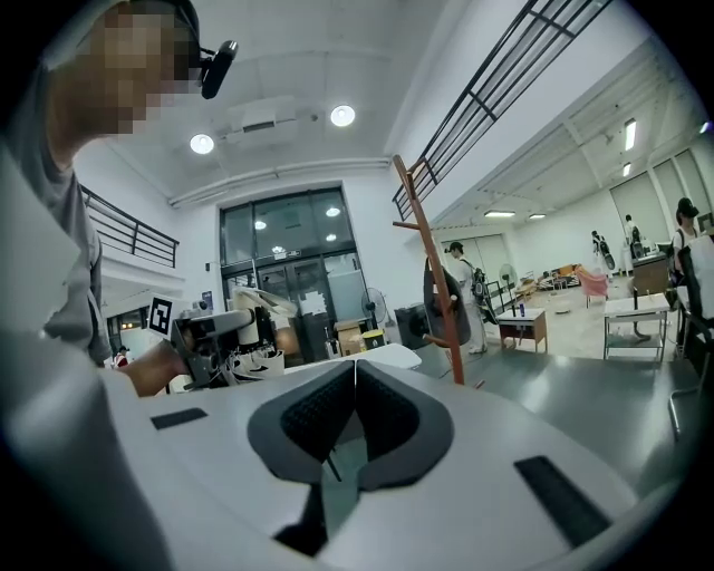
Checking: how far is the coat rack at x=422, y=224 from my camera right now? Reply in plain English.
The coat rack at x=422, y=224 has a depth from the camera of 49.7 cm.
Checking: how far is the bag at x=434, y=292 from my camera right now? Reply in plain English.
The bag at x=434, y=292 has a depth from the camera of 53.0 cm.
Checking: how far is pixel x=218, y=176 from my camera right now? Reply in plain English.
Pixel x=218, y=176 has a depth from the camera of 321.4 cm.
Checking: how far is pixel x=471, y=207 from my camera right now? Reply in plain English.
Pixel x=471, y=207 has a depth from the camera of 317.5 cm.
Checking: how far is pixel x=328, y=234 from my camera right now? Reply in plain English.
Pixel x=328, y=234 has a depth from the camera of 422.6 cm.
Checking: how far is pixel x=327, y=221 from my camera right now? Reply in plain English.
Pixel x=327, y=221 has a depth from the camera of 430.0 cm.
